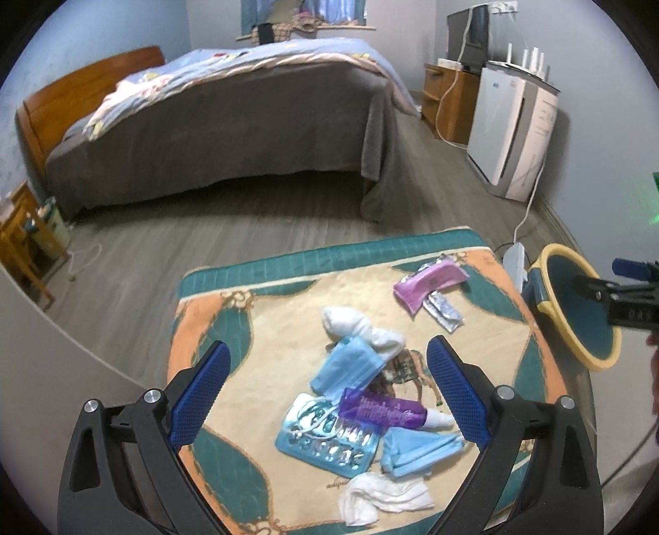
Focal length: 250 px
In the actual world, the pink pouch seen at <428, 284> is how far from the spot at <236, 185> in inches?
35.9 in
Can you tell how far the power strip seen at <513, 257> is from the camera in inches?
24.1 in
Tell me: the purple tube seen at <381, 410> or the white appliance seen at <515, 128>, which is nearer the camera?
the purple tube
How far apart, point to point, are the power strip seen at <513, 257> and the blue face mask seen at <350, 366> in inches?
26.0 in
